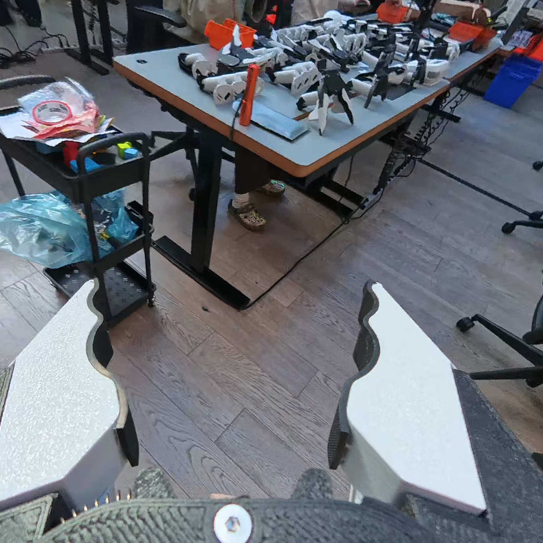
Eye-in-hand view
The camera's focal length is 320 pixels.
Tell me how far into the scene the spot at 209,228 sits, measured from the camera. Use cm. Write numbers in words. one hundred twenty-eight centimetres
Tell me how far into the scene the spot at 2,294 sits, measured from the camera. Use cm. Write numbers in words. one hundred seventeen centimetres
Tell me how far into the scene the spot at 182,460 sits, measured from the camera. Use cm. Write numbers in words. ninety-five centimetres
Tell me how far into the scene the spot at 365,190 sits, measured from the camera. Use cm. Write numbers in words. two hundred forty centimetres
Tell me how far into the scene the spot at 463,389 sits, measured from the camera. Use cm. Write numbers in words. eight centimetres
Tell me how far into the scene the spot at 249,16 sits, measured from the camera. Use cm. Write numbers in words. one hundred fifty centimetres
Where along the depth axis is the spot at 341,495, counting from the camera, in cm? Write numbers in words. one hundred one centimetres
